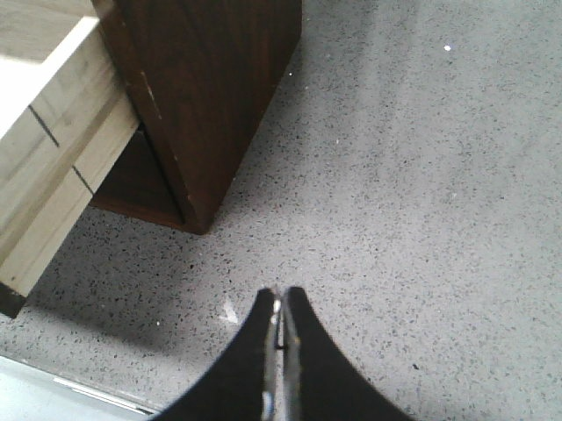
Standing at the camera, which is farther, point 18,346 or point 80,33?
point 18,346

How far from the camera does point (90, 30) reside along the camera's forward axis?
0.587 ft

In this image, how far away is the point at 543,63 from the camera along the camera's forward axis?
41.7cm

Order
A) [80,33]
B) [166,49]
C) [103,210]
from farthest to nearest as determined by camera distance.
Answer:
[103,210]
[166,49]
[80,33]

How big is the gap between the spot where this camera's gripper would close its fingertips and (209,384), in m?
0.05

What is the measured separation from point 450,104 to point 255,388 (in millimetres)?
376

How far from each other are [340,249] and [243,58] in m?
0.15

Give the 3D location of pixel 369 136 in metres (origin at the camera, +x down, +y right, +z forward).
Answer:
(-0.057, 0.074, 0.374)

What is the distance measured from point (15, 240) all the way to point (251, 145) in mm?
228

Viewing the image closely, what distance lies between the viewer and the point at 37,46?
0.848 ft

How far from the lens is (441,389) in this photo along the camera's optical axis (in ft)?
0.85

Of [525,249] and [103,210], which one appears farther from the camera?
[103,210]

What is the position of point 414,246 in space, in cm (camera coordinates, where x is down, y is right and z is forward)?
(3.3, 9.5, 31.4)

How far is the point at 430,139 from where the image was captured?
1.211 feet

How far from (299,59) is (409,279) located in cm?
25.0

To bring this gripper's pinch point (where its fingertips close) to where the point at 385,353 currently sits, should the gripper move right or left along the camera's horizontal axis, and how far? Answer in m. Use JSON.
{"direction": "right", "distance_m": 0.064}

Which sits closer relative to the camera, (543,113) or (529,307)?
(529,307)

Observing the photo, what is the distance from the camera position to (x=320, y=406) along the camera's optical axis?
66 millimetres

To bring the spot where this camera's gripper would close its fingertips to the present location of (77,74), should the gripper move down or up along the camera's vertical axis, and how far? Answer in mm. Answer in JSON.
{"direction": "up", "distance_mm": 84}

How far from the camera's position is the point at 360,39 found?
1.473ft

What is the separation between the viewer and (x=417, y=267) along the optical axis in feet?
1.00

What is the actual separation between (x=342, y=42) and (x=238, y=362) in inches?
16.67

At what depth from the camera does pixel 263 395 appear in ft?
0.23

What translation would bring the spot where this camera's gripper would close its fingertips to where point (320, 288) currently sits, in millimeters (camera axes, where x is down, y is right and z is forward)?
(29, 25, 181)

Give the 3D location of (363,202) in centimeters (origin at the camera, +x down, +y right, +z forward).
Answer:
(0.1, 6.2, 33.7)

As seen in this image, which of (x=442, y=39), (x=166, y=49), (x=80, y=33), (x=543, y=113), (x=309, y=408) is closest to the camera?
(x=309, y=408)

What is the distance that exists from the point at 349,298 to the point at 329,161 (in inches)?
4.72
